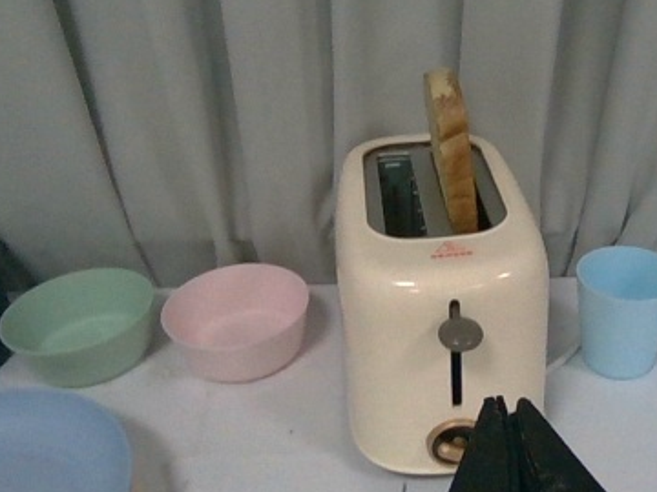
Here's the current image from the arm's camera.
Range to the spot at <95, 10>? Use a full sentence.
From the viewpoint of this photo, the spot at <95, 10> is 56 cm away.
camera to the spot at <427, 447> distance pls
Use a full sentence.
Along the camera's viewing axis, the spot at <427, 447> is 45 cm out.
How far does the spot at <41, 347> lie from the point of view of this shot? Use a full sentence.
The range from the camera to the spot at <41, 347> is 64 cm.
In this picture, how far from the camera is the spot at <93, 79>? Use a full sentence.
From the viewpoint of this photo, the spot at <93, 79> is 60 cm away.
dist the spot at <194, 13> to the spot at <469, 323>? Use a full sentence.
Measured point to point, the spot at <194, 13> and the spot at <469, 323> are 32 cm apart.
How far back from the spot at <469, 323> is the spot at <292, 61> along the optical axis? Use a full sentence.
Relative to the spot at <469, 323>, the spot at <292, 61> is further back by 16 cm.
